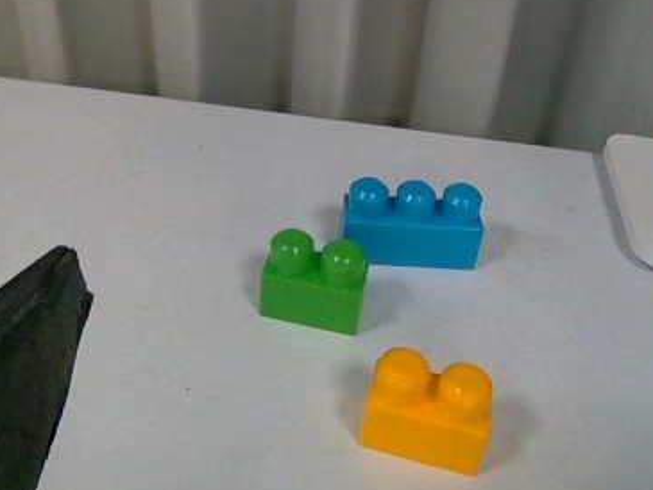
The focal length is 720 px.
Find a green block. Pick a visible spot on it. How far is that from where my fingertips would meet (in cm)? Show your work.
Where the fingertips would meet: at (376, 270), depth ≈ 10.2 cm
Green block: at (312, 287), depth ≈ 43.4 cm
Ahead = object depth - fingertip depth = 43.4 - 10.2 = 33.2 cm
Right of the fingertips ≈ -0.5 cm
Down from the fingertips ≈ 7.0 cm
Total distance = √(ahead² + right² + down²) = √(33.2² + (-0.5)² + 7.0²) = 33.9 cm
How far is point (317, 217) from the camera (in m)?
0.552
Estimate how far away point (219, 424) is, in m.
0.393
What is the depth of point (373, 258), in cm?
50.2
